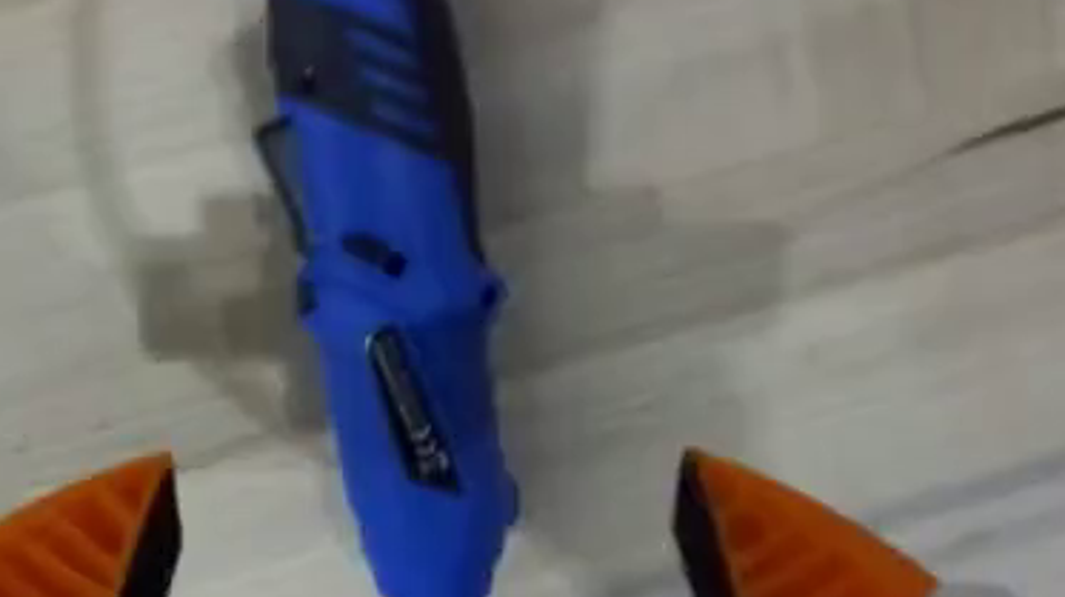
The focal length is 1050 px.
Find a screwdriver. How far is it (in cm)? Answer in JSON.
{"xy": [389, 307], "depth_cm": 26.8}
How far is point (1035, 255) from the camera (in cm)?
32.0
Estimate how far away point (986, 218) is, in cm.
31.4
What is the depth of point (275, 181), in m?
0.269
